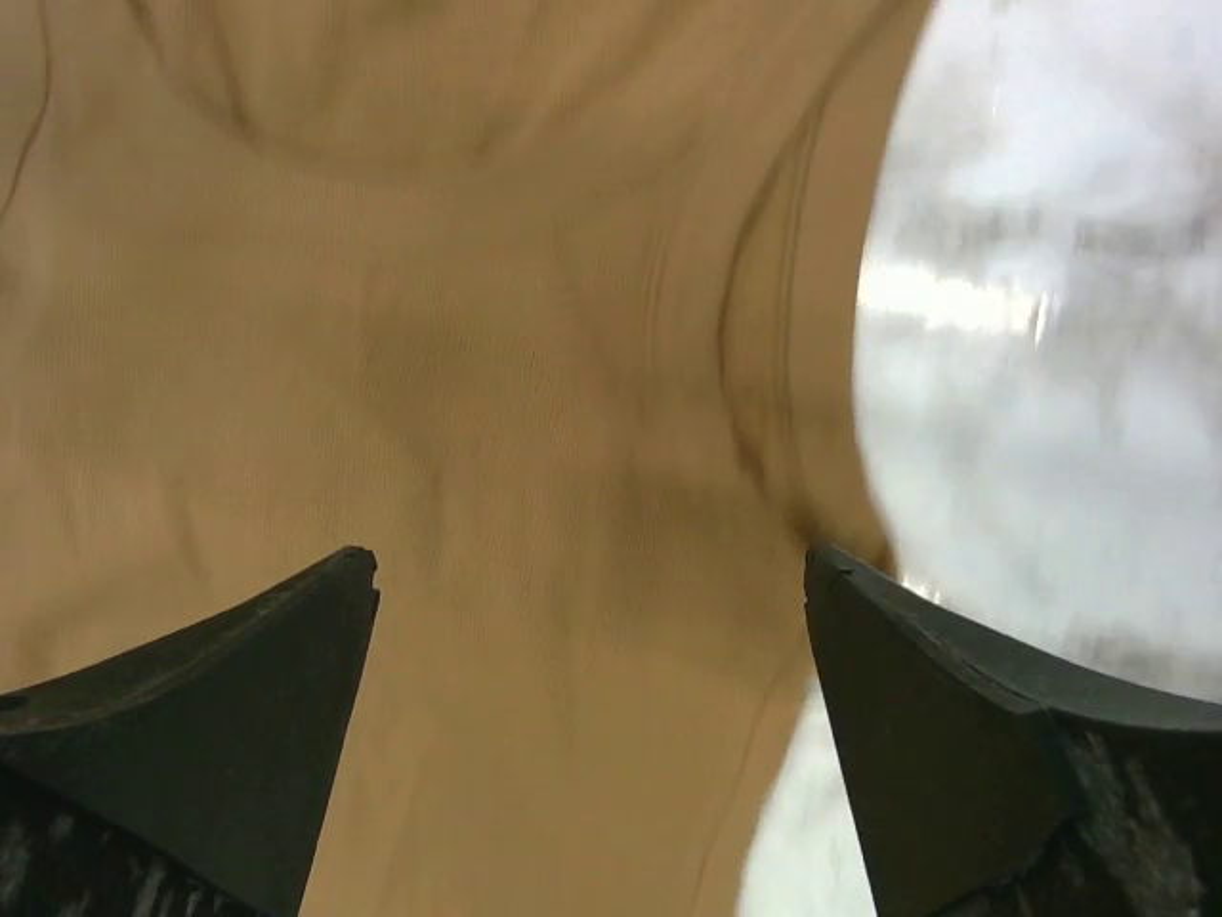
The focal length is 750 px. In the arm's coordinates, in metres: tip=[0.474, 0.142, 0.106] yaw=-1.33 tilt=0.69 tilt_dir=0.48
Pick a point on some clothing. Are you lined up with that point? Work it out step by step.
Clothing: at (468, 291)
Going straight down, the gripper lands at: (649, 470)
Error right in the image ≈ -0.055 m
Error up in the image ≈ 0.055 m
Image right, in the arm's axes = (cos(yaw), sin(yaw)) = (cos(-1.33), sin(-1.33)) = (0.238, -0.971)
Image up, in the arm's axes = (-sin(yaw), cos(yaw)) = (0.971, 0.238)
Move = error right × image right + error up × image up = -0.055 × (0.238, -0.971) + 0.055 × (0.971, 0.238) = (0.040, 0.066) m
New position = tip + move = (0.474, 0.142) + (0.040, 0.066) = (0.514, 0.208) m
Distance to move = √(0.040² + 0.066²) = 0.077 m
Lined up (within 0.02 m)? 0.077 ≥ 0.02, so no
